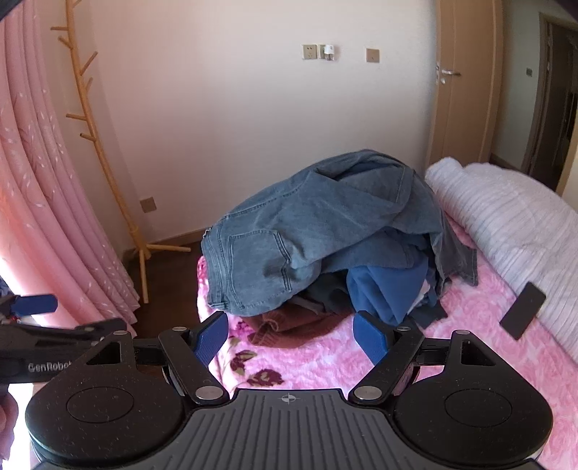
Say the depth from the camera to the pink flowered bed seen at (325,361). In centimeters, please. 49.6 cm
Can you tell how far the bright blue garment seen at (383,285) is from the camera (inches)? 17.8 in
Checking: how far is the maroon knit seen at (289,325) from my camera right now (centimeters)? 51.4 cm
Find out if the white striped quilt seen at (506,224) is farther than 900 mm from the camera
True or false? false
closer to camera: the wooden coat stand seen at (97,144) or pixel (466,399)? pixel (466,399)
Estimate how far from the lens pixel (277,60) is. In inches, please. 44.8 in
